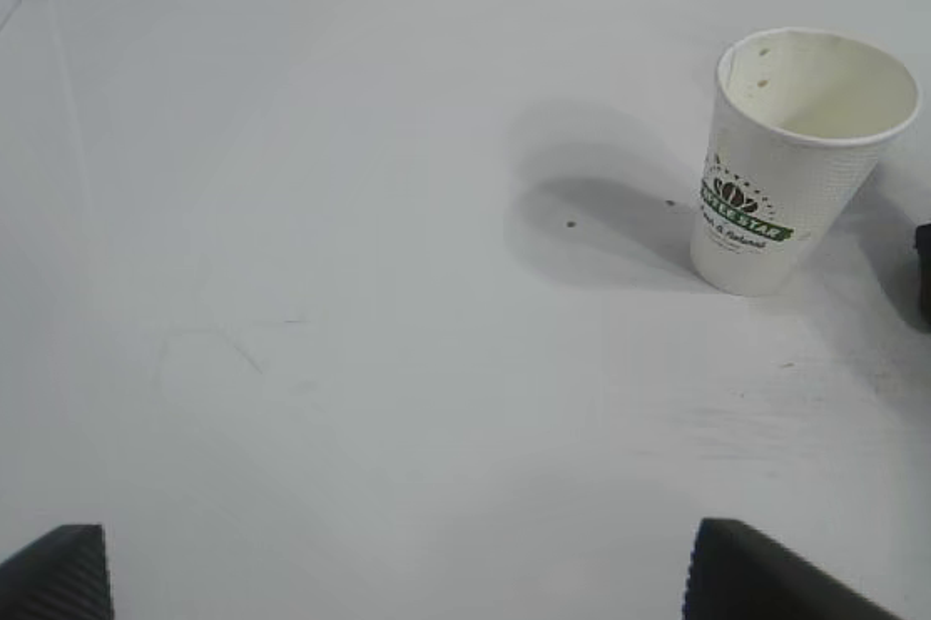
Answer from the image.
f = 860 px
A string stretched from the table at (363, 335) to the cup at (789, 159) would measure 0.217 m.
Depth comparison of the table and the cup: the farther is the table.
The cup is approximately 0.080 m in width.
